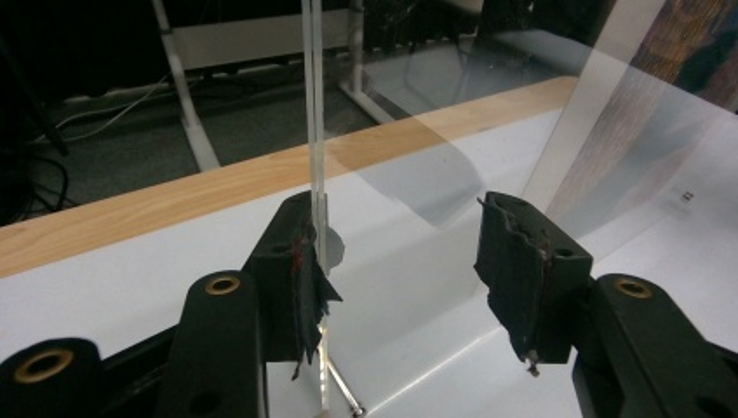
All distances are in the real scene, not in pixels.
Operator: How much distance lies between the spot at pixel column 611, row 256 and the spot at pixel column 67, row 119, point to point? Round it.
Robot: 80 in
Operator: What is the distance between the spot at pixel column 155, row 319 and the spot at pixel column 84, row 70, measured point to point? Round it.
Robot: 77 in
Operator: Is the spot at pixel column 268, row 342 nearer than 7 in to the camera or not? (Y/N)
Robot: Y
